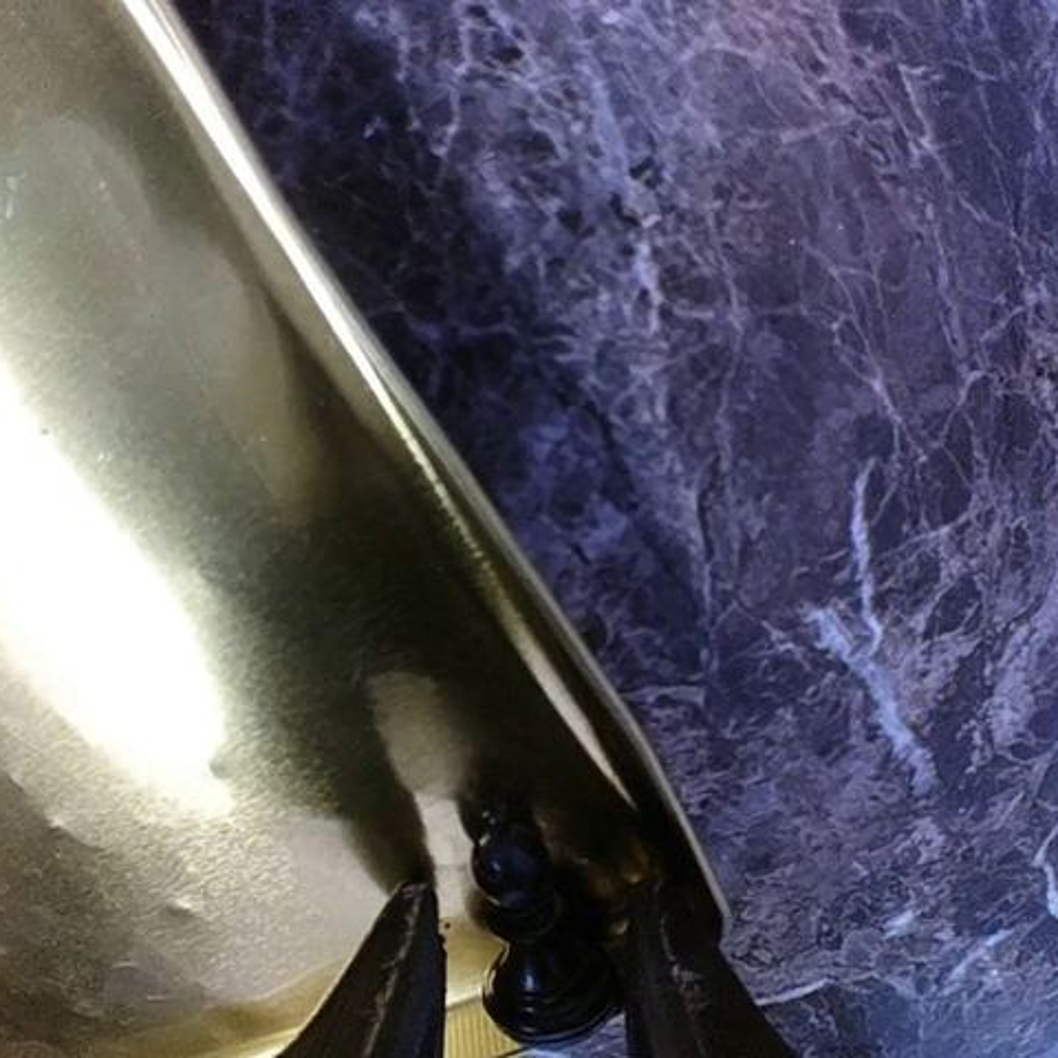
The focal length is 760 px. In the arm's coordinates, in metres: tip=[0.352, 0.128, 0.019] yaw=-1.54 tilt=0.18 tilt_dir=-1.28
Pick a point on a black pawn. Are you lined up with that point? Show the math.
Black pawn: pixel (549, 986)
Spot straight below the gripper: (535, 914)
Offset right in the image ≈ 0.000 m
Offset up in the image ≈ -0.007 m
Image right, in the arm's axes = (cos(yaw), sin(yaw)) = (cos(-1.54), sin(-1.54)) = (0.031, -1.000)
Image up, in the arm's axes = (-sin(yaw), cos(yaw)) = (1.000, 0.031)
Move = offset right · image right + offset up · image up = 0.000 · (0.031, -1.000) + (-0.007) · (1.000, 0.031) = (-0.007, 0.000) m
Target = tip + move = (0.352, 0.128) + (-0.007, 0.000) = (0.345, 0.128) m
Distance to move = √((-0.007)² + 0.000²) = 0.007 m
Lined up (within 0.02 m)? 0.007 < 0.02, so yes
